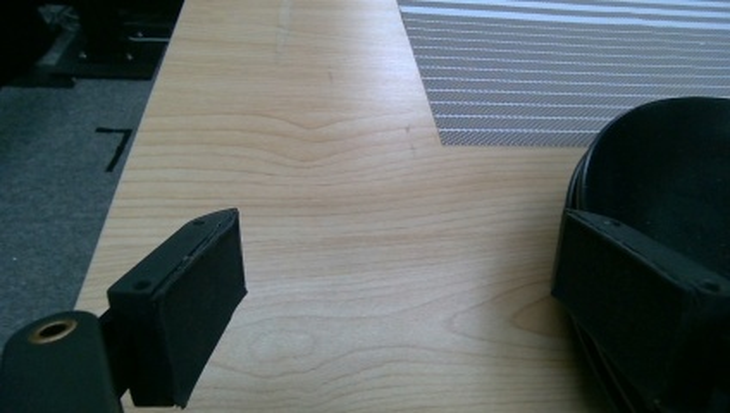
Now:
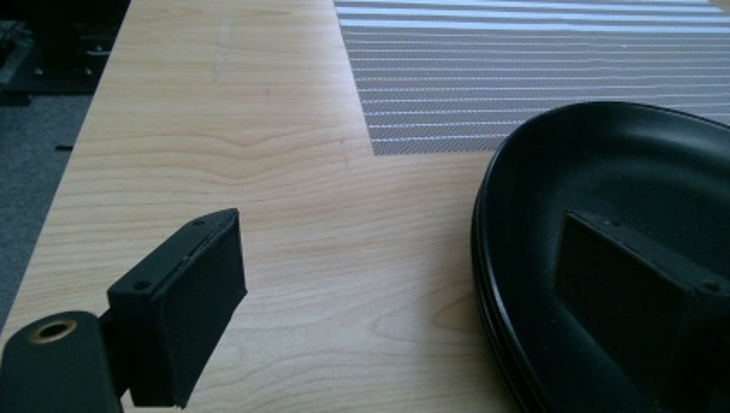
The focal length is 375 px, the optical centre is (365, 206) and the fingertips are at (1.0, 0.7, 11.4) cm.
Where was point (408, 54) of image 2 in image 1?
[472, 43]
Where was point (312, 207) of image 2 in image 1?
[381, 194]
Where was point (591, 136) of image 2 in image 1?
[686, 134]
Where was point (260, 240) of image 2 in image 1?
[329, 225]
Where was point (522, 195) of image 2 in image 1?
[614, 193]
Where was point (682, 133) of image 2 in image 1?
out of view
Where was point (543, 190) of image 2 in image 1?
[634, 189]
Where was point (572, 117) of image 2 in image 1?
[667, 114]
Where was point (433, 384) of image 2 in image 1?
[514, 388]
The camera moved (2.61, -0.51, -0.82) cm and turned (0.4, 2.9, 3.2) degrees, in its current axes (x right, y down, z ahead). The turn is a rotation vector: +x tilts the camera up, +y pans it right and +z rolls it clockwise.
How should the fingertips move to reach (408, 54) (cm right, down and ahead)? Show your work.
Match in image 1: (472, 43)
Lens distortion: small
Without the rotation = (472, 43) rotated by (-0.4, -2.9, -3.2) degrees = (442, 43)
Disparity in x = 442 - 408 = 34 px
Pixels from centre = 442 - 365 = 77 px
Depth = (focal length * move right - pixels from centre * move ahead) / disparity = (375 * 2.61 - 77 * (-0.82)) / 34 = (978.75 - (-63.14)) / 34 = 1041.89 / 34 = 30.6 cm
Right of the camera = (x - centre x) * depth / focal length = (408 - 365) * 30.6 / 375 = 3.5 cm
Down from the camera = (y - centre y) * depth / focal length = (54 - 206) * 30.6 / 375 = -12.4 cm
Offset = (right, down, depth) - fingertips = (3.5, -12.4, 30.6) - (1.0, 0.7, 11.4) = (2.5, -13.1, 19.2) cm
If I closed now, would that point be between the fingertips? no
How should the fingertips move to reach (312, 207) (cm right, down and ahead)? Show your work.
Match in image 1: (381, 194)
Lens distortion: small
Without the rotation = (381, 194) rotated by (-0.4, -2.9, -3.2) degrees = (361, 196)
Disparity in x = 361 - 312 = 49 px
Pixels from centre = 361 - 365 = -4 px
Depth = (focal length * move right - pixels from centre * move ahead) / disparity = (375 * 2.61 - (-4) * (-0.82)) / 49 = (978.75 - 3.28) / 49 = 975.47 / 49 = 19.9 cm
Right of the camera = (x - centre x) * depth / focal length = (312 - 365) * 19.9 / 375 = -2.8 cm
Down from the camera = (y - centre y) * depth / focal length = (207 - 206) * 19.9 / 375 = 0.1 cm
Offset = (right, down, depth) - fingertips = (-2.8, 0.1, 19.9) - (1.0, 0.7, 11.4) = (-3.8, -0.6, 8.5) cm
If I closed now, would that point be between the fingertips? no
